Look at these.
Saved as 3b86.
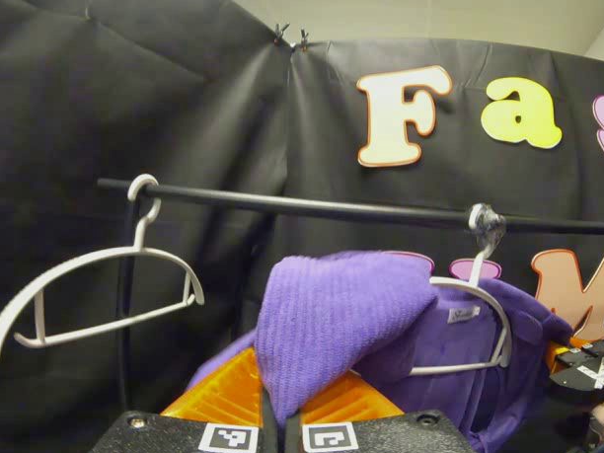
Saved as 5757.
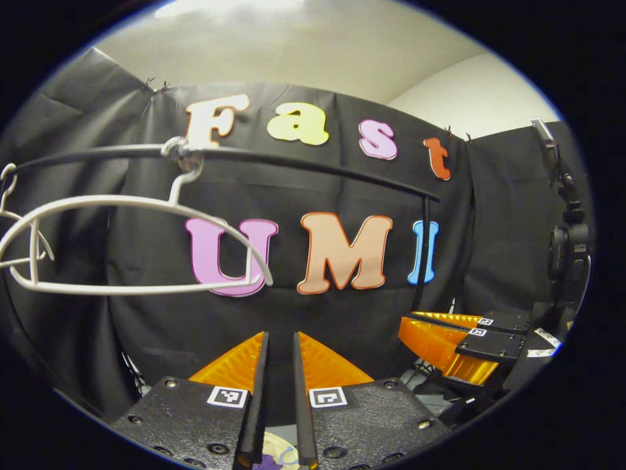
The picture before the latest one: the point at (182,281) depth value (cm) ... 65.5
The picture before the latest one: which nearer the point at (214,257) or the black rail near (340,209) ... black rail near (340,209)
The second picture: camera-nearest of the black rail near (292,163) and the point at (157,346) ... black rail near (292,163)
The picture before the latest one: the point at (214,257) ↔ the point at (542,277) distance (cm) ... 76.7
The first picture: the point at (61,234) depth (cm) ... 41.2
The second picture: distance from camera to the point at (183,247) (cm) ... 58.0
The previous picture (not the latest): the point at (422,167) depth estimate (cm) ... 74.9
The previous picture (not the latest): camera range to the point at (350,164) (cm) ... 84.6
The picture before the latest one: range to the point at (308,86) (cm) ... 96.0
